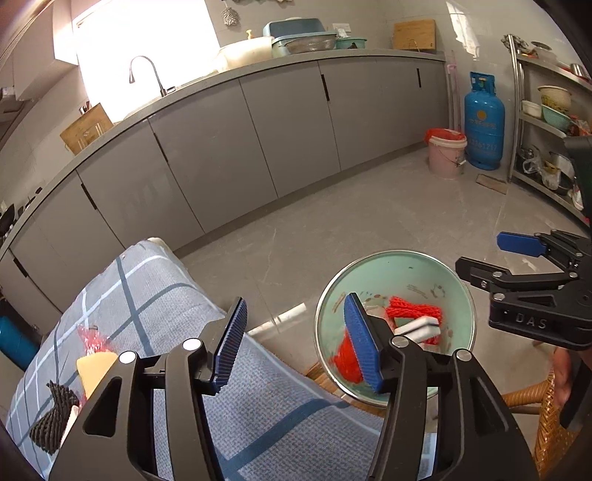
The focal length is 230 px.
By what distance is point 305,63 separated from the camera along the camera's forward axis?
839 mm

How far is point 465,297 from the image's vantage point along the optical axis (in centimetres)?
23.7

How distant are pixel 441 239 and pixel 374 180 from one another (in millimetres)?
590

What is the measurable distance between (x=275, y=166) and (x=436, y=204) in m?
0.834

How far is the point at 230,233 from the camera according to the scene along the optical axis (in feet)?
3.924

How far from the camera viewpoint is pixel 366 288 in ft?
1.221

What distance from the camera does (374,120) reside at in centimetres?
116.0

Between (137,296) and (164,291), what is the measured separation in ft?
0.171

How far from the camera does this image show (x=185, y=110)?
76.4 centimetres

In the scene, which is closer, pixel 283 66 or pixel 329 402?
pixel 329 402

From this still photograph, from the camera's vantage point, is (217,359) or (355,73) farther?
(355,73)

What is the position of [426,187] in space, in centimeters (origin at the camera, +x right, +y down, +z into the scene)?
(74.3, -30.6, 109.5)

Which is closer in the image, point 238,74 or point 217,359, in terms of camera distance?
point 217,359

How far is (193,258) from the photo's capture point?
3.705 ft

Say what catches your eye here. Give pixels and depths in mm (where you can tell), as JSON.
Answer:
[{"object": "checked cloth", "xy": [158, 296], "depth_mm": 239}, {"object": "wicker chair", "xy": [547, 417]}, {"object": "red net scrap", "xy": [92, 338]}, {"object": "yellow wedge", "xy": [93, 370]}, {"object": "pink bucket", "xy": [445, 153], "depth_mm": 1000}, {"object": "metal shelf rack", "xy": [547, 122]}]

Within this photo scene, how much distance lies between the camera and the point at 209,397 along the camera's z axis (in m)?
0.139

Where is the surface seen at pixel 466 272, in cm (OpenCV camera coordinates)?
(13.2, 2.3, 13.8)

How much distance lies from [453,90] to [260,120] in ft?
4.960
